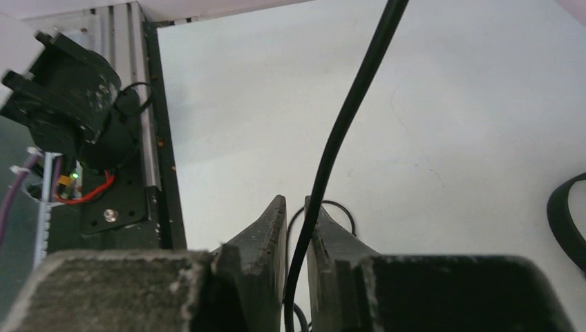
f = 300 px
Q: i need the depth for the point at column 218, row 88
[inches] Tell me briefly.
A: In this image, the depth of the point at column 218, row 88 is roughly 16.9 inches.
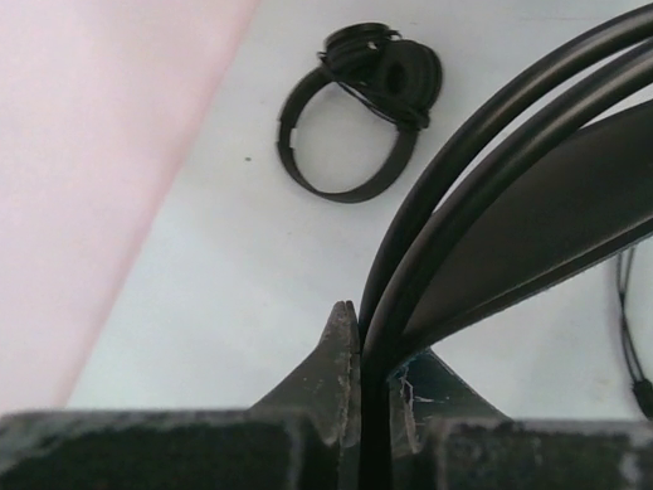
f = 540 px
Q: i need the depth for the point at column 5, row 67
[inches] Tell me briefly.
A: In this image, the depth of the point at column 5, row 67 is roughly 21.0 inches.
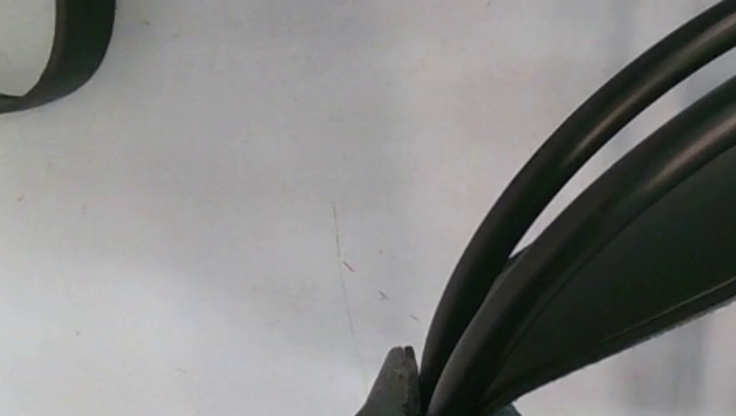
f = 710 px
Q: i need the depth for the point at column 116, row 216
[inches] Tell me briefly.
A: In this image, the depth of the point at column 116, row 216 is roughly 14.0 inches.
